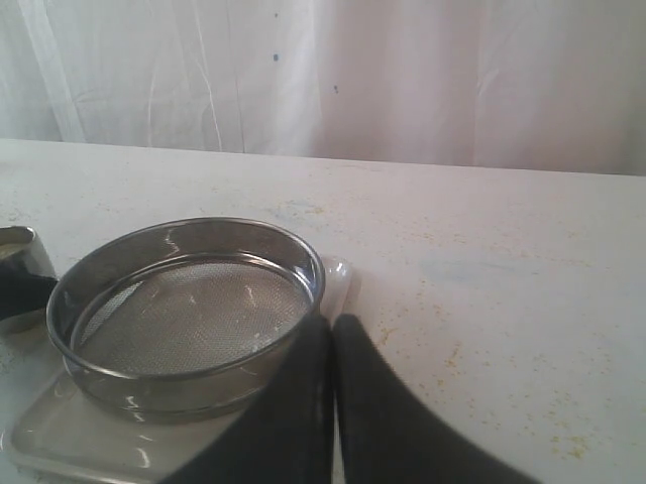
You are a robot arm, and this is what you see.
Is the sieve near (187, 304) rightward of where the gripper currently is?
No
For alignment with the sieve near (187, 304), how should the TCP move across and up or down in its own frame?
Left 12 cm and down 15 cm
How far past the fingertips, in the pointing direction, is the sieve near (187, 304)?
29 cm
